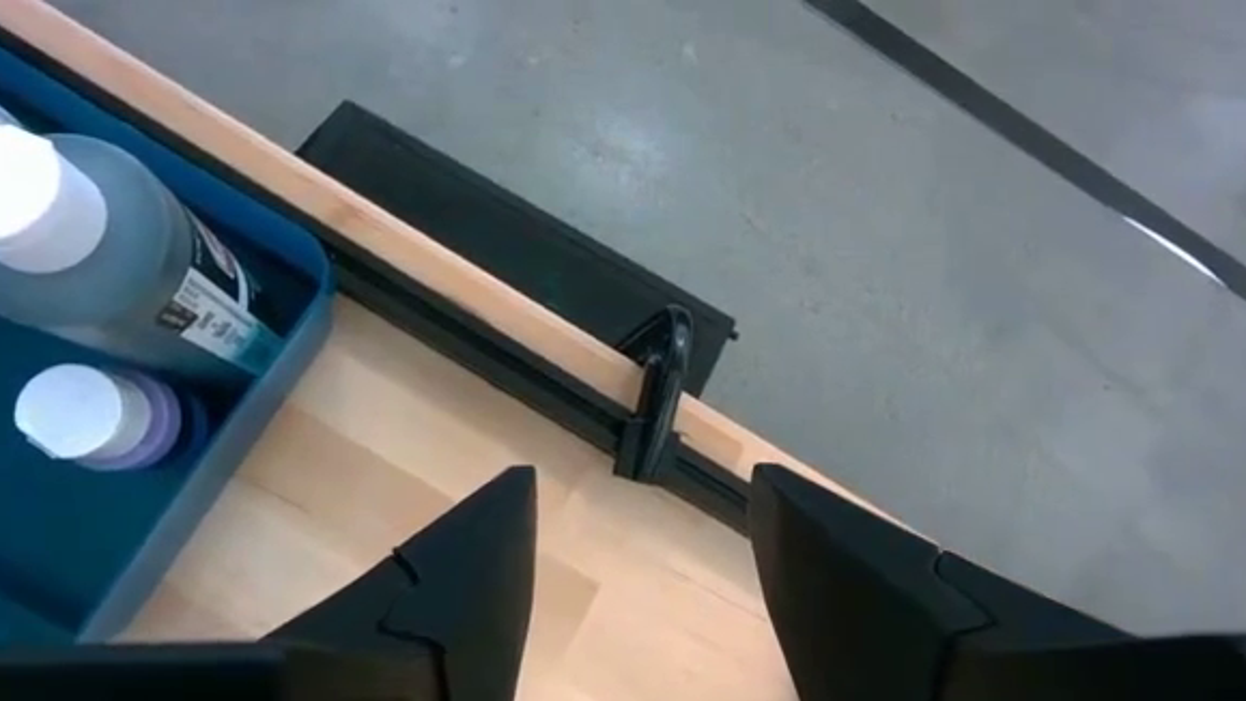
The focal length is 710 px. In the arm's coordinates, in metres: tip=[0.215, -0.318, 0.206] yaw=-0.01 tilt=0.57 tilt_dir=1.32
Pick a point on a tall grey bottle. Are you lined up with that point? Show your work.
Tall grey bottle: pixel (82, 250)
Going straight down, the gripper lands at: (546, 515)
Offset right in the image ~ -0.119 m
Offset up in the image ~ 0.057 m
Image right, in the arm's axes = (cos(yaw), sin(yaw)) = (cos(-0.01), sin(-0.01)) = (1.000, -0.010)
Image up, in the arm's axes = (-sin(yaw), cos(yaw)) = (0.010, 1.000)
Move = offset right * image right + offset up * image up = -0.119 * (1.000, -0.010) + 0.057 * (0.010, 1.000) = (-0.118, 0.058) m
New position = tip + move = (0.215, -0.318) + (-0.118, 0.058) = (0.097, -0.260) m
Distance to move = sqrt((-0.118)**2 + 0.058**2) = 0.131 m
Lined up (within 0.02 m)? 0.131 >= 0.02, so no
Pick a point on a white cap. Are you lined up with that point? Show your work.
White cap: pixel (5, 196)
Going straight down, the gripper lands at: (546, 515)
Offset right in the image ~ -0.127 m
Offset up in the image ~ 0.062 m
Image right, in the arm's axes = (cos(yaw), sin(yaw)) = (cos(-0.01), sin(-0.01)) = (1.000, -0.010)
Image up, in the arm's axes = (-sin(yaw), cos(yaw)) = (0.010, 1.000)
Move = offset right * image right + offset up * image up = -0.127 * (1.000, -0.010) + 0.062 * (0.010, 1.000) = (-0.126, 0.063) m
New position = tip + move = (0.215, -0.318) + (-0.126, 0.063) = (0.089, -0.255) m
Distance to move = sqrt((-0.126)**2 + 0.063**2) = 0.141 m
Lined up (within 0.02 m)? 0.141 >= 0.02, so no
